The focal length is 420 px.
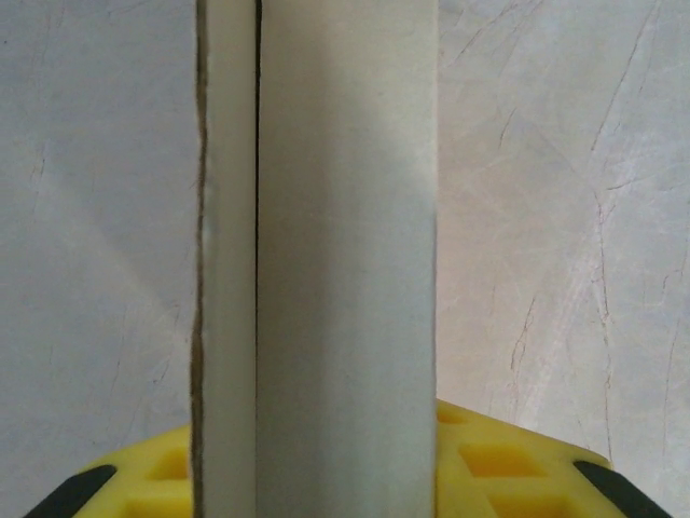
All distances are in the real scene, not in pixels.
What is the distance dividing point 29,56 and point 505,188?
235 millimetres

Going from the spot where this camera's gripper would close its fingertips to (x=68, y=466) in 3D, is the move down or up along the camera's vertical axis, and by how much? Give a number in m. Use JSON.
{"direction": "down", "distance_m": 0.064}

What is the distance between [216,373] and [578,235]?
18.0 centimetres

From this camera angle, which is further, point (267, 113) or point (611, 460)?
point (611, 460)

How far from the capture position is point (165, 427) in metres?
0.198

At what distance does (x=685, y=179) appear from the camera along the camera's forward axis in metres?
0.179

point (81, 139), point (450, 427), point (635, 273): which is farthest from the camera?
point (81, 139)

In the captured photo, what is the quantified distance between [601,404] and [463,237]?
0.093 m

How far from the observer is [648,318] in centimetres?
18.0

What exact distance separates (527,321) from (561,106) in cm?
9.5

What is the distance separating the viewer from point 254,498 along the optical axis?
0.068m

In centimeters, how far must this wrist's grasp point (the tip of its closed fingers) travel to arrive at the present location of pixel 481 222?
12.4

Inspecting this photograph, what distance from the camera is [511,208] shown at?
185 mm

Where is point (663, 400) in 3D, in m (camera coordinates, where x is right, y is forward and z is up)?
(0.139, 0.179, -0.060)

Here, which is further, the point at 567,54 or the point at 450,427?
the point at 567,54

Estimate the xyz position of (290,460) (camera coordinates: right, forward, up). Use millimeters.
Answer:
(-7, 62, -29)

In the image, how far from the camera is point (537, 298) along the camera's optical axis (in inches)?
7.25

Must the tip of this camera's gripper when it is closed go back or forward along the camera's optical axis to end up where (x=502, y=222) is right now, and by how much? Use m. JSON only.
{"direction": "forward", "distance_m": 0.093}

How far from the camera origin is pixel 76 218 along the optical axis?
0.203 meters

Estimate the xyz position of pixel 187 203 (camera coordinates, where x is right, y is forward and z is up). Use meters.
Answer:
(-0.071, 0.198, 0.027)

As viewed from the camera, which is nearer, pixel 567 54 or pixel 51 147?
pixel 567 54

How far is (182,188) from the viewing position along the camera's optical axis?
0.198m

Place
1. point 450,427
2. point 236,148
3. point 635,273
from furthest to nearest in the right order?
point 635,273, point 450,427, point 236,148

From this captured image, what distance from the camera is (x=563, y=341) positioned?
18.3 cm

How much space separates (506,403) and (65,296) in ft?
0.694

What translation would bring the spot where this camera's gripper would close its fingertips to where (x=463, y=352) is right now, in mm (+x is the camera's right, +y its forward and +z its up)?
(54, 94, -5)

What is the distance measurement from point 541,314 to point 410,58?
0.511 ft
